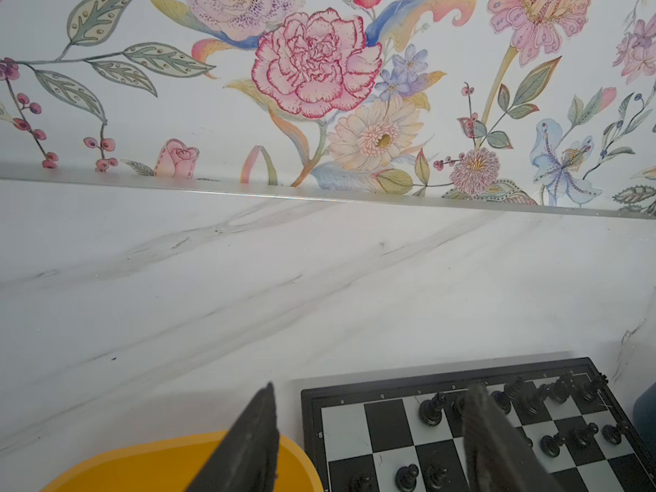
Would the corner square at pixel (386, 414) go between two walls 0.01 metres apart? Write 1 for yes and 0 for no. 0
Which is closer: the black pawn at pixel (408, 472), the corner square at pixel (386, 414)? Of the black pawn at pixel (408, 472) and the corner square at pixel (386, 414), the shallower in depth is the black pawn.
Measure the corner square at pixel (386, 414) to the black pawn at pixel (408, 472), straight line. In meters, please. As the crow flies, the corner square at pixel (386, 414) to the black pawn at pixel (408, 472) is 0.048 metres.
